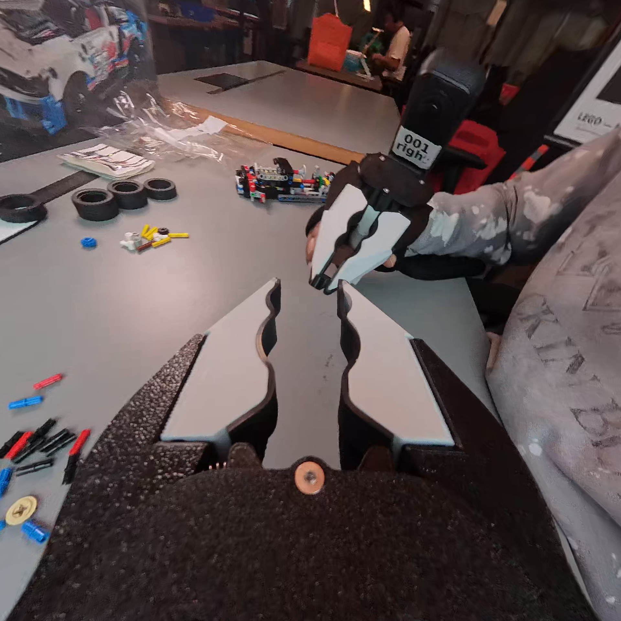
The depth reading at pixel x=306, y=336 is 271 mm.
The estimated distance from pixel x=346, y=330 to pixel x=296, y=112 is 884 mm.
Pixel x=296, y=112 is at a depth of 764 mm.
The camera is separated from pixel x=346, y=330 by 106 mm.
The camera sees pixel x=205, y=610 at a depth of 37 mm.
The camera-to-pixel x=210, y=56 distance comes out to 3038 mm.
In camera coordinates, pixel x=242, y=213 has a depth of 405 mm.
